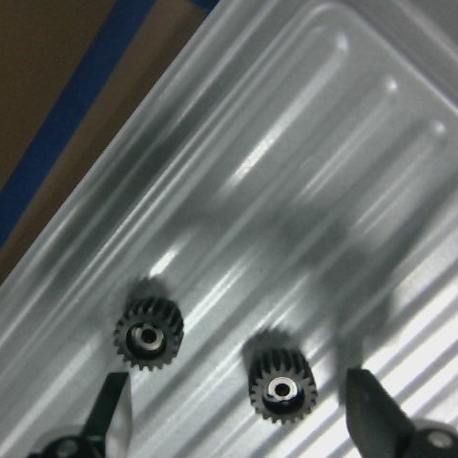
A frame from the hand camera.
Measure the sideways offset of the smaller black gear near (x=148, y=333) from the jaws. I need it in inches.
1.2 in left
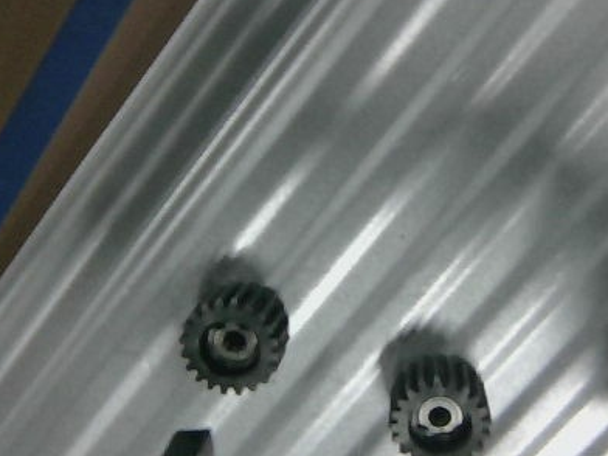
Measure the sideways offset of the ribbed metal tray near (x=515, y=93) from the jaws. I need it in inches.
0.7 in right
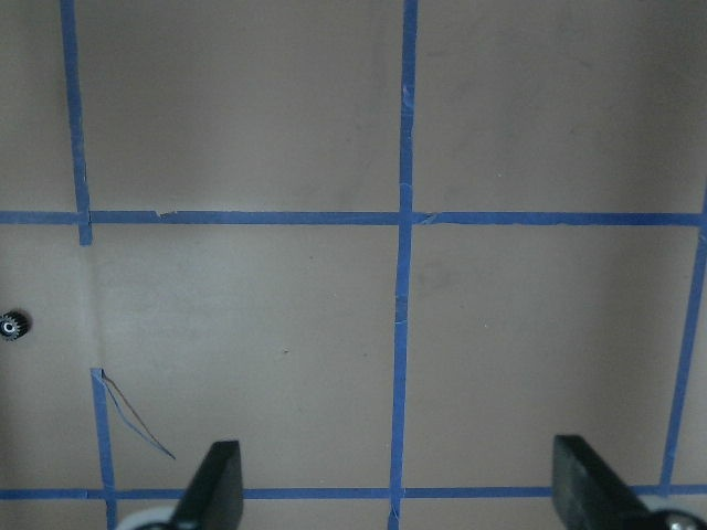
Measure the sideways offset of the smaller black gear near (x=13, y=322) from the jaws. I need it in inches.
11.1 in left
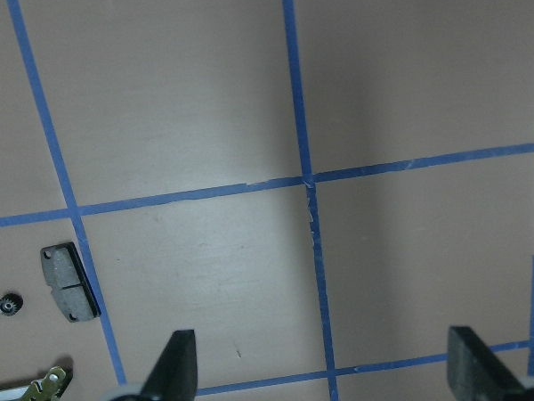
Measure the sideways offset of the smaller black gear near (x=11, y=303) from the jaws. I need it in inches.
12.0 in left
